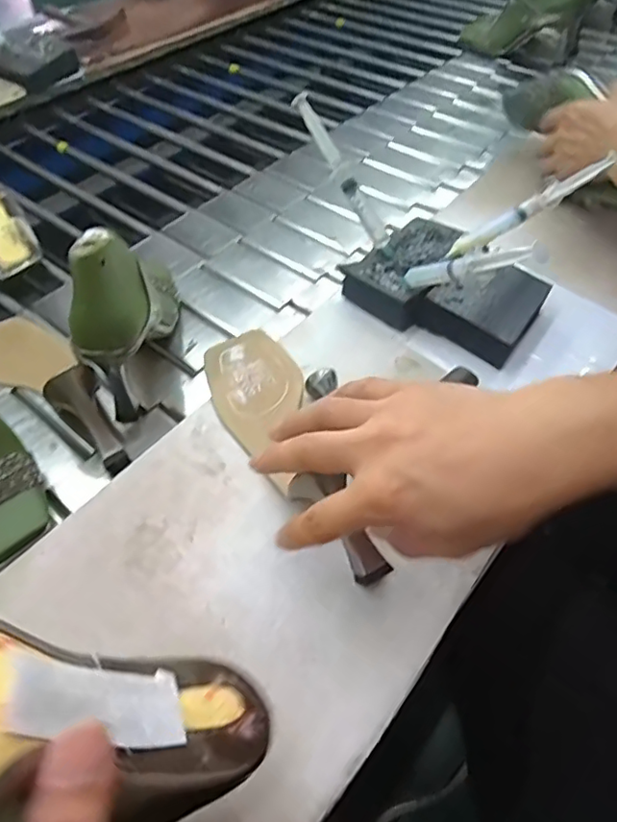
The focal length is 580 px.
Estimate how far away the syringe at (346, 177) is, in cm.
53.3
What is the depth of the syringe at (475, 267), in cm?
44.5
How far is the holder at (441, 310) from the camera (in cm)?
53.2
